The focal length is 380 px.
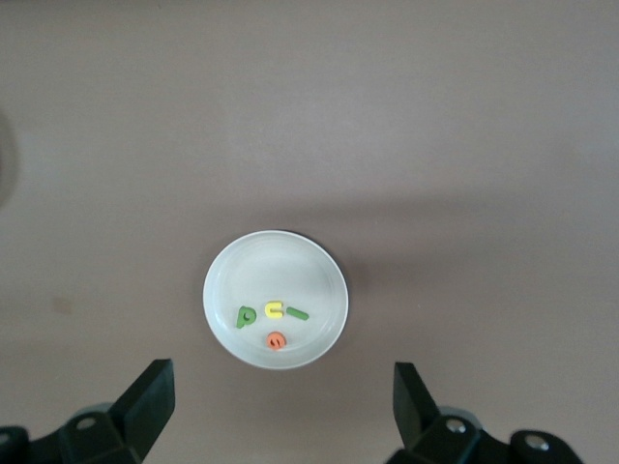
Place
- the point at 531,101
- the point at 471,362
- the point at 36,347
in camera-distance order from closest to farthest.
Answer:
1. the point at 531,101
2. the point at 471,362
3. the point at 36,347

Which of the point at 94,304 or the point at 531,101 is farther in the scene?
the point at 94,304

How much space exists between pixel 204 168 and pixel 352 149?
0.201 meters

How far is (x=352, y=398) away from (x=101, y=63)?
0.584 meters

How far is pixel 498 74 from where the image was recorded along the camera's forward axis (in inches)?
18.17

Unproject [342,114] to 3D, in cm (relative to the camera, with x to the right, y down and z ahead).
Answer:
(4.0, -15.4, 48.3)

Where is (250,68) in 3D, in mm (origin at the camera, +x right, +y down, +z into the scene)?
(-79, -213, 480)

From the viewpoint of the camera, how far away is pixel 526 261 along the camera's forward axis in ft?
1.642

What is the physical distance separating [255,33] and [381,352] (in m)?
0.463

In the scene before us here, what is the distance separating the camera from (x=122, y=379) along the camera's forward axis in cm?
57.4

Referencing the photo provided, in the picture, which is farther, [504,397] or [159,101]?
[504,397]

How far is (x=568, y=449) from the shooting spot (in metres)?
0.095

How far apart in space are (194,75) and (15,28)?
247mm

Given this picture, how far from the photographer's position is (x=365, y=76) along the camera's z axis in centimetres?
47.3

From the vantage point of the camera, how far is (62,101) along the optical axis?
19.87 inches

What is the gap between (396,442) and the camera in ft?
1.831

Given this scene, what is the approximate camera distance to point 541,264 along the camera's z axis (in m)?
0.499

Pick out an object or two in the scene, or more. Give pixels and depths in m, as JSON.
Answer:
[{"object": "matte round beige plate", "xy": [290, 261], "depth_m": 0.518}]
